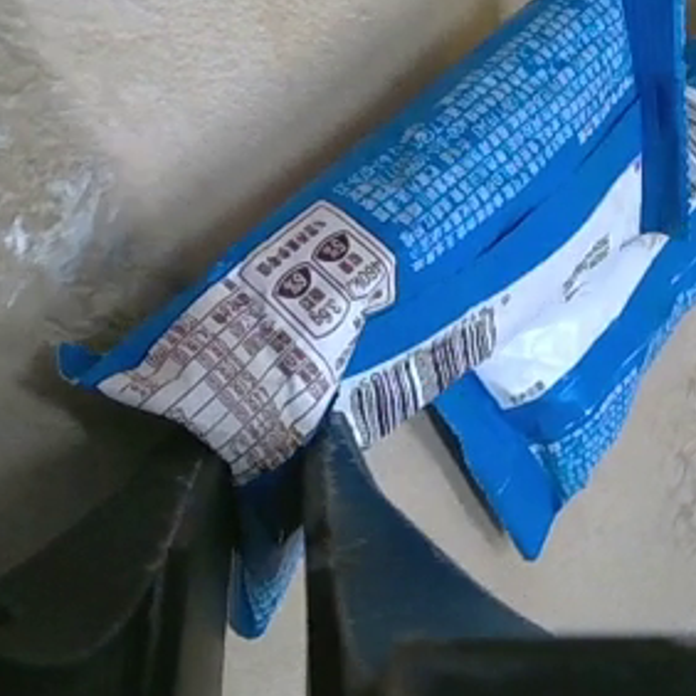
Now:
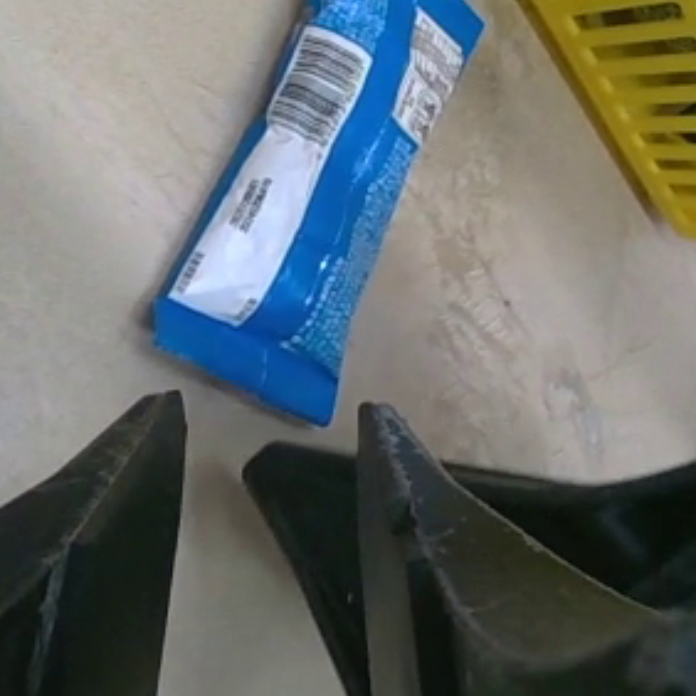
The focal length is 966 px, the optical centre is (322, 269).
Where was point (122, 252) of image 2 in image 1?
hidden
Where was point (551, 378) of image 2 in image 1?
out of view
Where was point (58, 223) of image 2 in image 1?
hidden
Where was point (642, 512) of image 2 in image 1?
moved
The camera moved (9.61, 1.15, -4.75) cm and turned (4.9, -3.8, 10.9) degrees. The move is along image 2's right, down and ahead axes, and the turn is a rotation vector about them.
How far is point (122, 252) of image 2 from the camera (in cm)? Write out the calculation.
Match in image 1: hidden, so can't triangulate
Depth ≈ 24.1 cm
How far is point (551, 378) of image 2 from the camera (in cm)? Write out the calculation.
Match in image 1: out of view, so can't triangulate
Depth ≈ 35.9 cm
